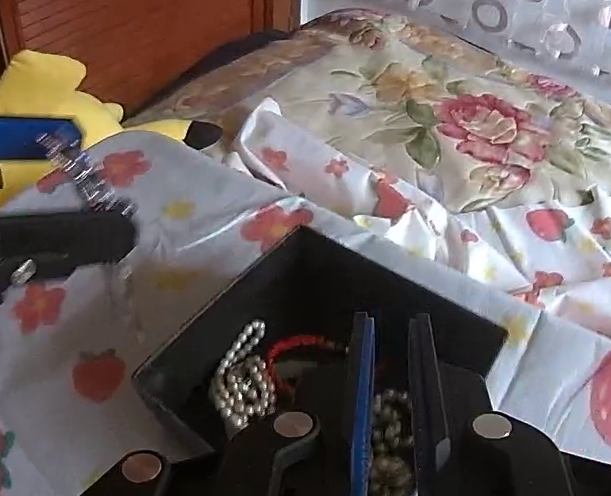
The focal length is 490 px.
Input: What distance is the sparkly comb at (86, 182) from the camera at?
(a) 7.5 centimetres (b) 15.5 centimetres
Output: b
Input: Report the depth value at the spot at (464, 128).
(a) 172.4 centimetres (b) 50.7 centimetres (c) 93.5 centimetres
Output: c
Input: Check whether the distance from the camera to the spot at (455, 110) is below 50 centimetres.
(a) No (b) Yes
Output: a
Input: How far from the spot at (118, 165) is the spot at (464, 128)?
(a) 214.0 centimetres (b) 73.6 centimetres (c) 149.9 centimetres (d) 105.0 centimetres
Output: b
Input: Range to the spot at (364, 105)?
(a) 98.5 centimetres (b) 56.8 centimetres (c) 170.8 centimetres
Output: a
Input: the depth at the spot at (51, 402)?
(a) 37.3 centimetres (b) 11.7 centimetres (c) 17.2 centimetres (d) 25.3 centimetres
Output: d
Input: distance from camera to the spot at (301, 429)?
(a) 4.7 centimetres (b) 8.1 centimetres (c) 23.7 centimetres (d) 13.8 centimetres
Output: b
